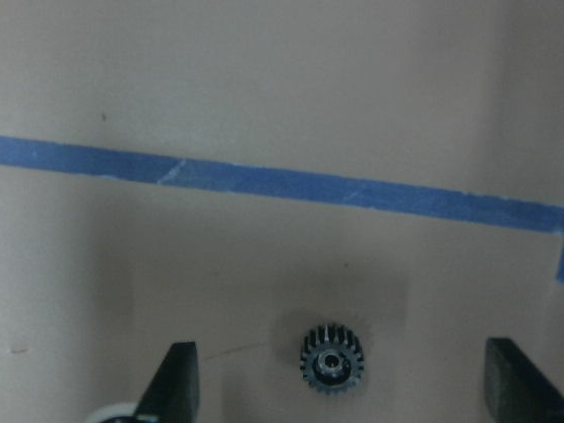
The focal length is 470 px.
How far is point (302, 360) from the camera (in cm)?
16.4
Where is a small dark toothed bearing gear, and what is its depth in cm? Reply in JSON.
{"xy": [331, 351], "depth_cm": 16.2}
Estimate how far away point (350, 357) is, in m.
0.16
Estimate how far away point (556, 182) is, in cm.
15.7
